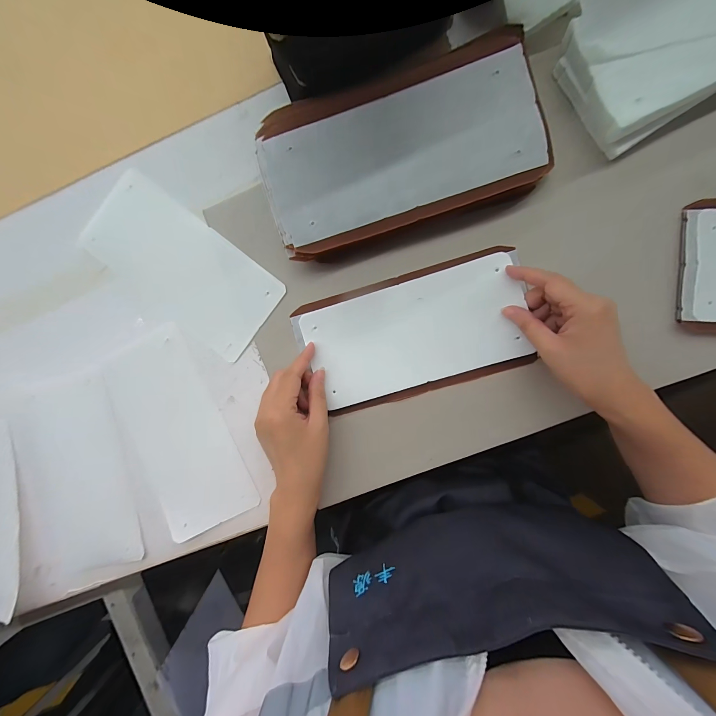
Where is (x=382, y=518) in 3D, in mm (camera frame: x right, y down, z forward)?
(31, 202, 388)

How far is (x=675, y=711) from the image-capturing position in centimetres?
14.4

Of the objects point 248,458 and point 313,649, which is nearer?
point 313,649

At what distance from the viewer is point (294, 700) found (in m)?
0.21

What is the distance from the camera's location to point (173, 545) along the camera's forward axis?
35.8cm

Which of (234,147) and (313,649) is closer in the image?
(313,649)

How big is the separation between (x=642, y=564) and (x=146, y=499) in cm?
48.0

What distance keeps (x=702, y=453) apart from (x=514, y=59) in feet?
1.27

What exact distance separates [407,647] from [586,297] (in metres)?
0.29

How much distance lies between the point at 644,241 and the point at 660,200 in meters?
0.04

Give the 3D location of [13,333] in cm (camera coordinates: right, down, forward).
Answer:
(-42.7, -3.1, 38.2)

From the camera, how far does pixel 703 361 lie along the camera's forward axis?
0.993ft

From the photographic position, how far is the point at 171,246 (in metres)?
0.36

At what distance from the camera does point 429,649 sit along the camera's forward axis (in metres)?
0.20

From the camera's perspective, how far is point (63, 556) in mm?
377

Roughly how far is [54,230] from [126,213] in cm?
9.0

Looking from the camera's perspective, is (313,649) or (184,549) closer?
(313,649)

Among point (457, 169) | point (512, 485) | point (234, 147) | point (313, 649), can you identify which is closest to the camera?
point (313, 649)

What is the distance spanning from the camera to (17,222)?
37.1cm

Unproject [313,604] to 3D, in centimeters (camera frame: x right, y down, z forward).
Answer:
(-3.8, 21.1, 26.4)

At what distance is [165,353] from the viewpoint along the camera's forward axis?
36.0cm

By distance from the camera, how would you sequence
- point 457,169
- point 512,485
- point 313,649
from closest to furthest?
point 313,649
point 457,169
point 512,485

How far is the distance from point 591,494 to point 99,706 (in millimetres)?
1246
